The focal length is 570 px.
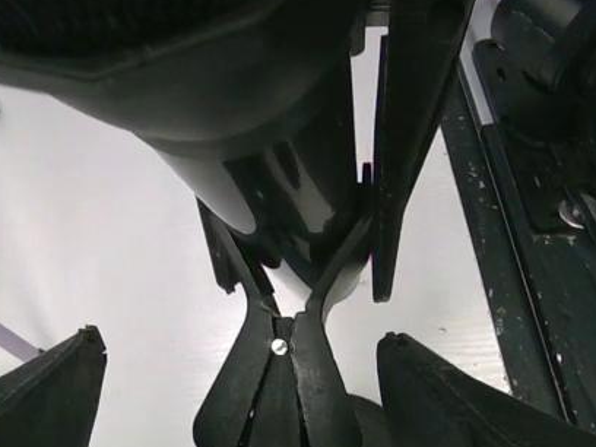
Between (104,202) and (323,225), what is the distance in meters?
0.412

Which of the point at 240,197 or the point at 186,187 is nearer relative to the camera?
the point at 240,197

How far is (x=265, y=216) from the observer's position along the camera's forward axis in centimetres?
12.6

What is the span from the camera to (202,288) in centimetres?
45.0

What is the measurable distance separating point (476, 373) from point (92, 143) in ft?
1.294

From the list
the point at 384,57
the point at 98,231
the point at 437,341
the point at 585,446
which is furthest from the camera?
the point at 98,231

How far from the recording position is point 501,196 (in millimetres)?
468

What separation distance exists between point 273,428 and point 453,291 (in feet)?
1.047

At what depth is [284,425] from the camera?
13.2 centimetres

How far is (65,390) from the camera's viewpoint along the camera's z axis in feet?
0.384

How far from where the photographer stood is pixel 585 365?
391 millimetres

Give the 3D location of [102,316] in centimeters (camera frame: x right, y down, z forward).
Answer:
(-15.7, 7.4, 44.7)

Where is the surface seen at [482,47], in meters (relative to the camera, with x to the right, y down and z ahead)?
(0.166, -0.158, 0.542)

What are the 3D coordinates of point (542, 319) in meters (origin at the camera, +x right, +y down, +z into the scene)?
(0.174, 0.069, 0.412)

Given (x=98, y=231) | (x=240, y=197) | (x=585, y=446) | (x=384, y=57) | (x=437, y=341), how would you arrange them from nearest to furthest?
(x=585, y=446)
(x=240, y=197)
(x=384, y=57)
(x=437, y=341)
(x=98, y=231)

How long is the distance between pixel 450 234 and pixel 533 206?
0.066m

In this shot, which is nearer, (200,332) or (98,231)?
(200,332)

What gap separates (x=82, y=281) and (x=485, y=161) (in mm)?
349

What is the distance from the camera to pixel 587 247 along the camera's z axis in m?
0.434

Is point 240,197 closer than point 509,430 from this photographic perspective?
No

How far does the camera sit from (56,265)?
47.7 cm

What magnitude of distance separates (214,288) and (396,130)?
1.081ft

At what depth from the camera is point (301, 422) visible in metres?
0.132
